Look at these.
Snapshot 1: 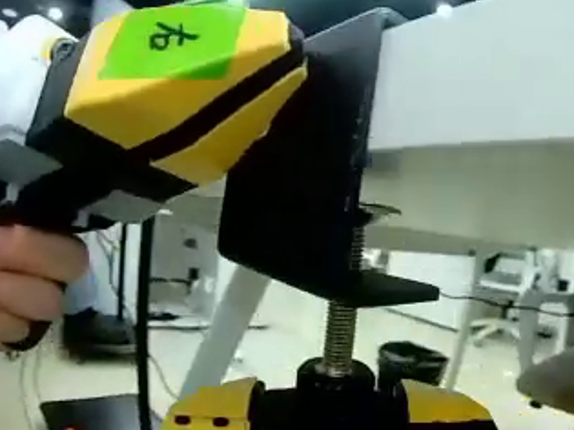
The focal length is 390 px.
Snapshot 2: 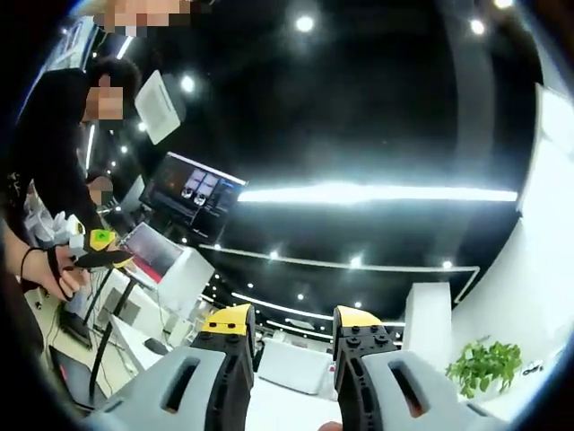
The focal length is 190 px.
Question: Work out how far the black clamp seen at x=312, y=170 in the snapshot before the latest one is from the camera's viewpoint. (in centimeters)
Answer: It's about 7.5 centimeters away.

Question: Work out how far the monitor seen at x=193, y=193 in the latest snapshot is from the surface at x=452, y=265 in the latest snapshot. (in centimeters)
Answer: Best guess: 347.8 centimeters.

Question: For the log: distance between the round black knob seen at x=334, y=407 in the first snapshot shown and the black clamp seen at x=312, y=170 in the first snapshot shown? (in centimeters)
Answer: Looks like 6.2 centimeters.

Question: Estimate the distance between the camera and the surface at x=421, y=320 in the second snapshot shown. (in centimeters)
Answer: About 211.5 centimeters from the camera.

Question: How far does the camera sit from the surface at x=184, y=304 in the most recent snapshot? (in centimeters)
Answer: Approximately 344.4 centimeters.

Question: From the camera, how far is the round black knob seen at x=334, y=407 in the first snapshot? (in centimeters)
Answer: Approximately 9.2 centimeters.

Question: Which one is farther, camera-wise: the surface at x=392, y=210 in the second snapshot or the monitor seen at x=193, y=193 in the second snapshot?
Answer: The surface at x=392, y=210 in the second snapshot is further away.

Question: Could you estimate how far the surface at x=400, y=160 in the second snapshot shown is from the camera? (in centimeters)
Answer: Depth: 186.4 centimeters.

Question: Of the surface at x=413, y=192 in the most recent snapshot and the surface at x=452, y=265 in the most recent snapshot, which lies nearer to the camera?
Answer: The surface at x=413, y=192 in the most recent snapshot is the nearer one.

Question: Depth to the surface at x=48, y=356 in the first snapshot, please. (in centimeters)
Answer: The camera is 123.0 centimeters from the surface at x=48, y=356 in the first snapshot.

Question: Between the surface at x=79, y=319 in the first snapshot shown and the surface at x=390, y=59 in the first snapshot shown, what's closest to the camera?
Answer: Should be the surface at x=390, y=59 in the first snapshot shown.

